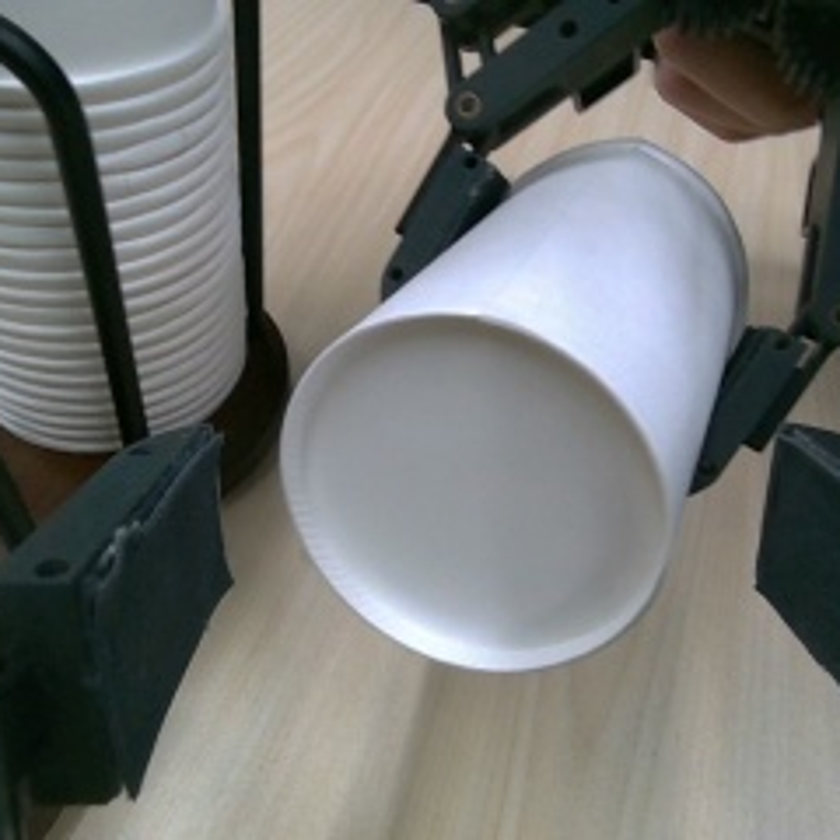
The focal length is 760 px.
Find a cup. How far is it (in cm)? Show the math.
Location: (502, 411)
Endpoints: (424, 274), (667, 555)
Span in the image = √((667 − 424)² + (555 − 274)²) = 371 px
True span ≈ 4.7 cm
Distance = focal length × true span / span in the image = 760 × 4.7 / 371 = 9.6 cm
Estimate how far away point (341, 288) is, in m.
0.28
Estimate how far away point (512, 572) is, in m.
0.10
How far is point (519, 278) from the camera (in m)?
0.10
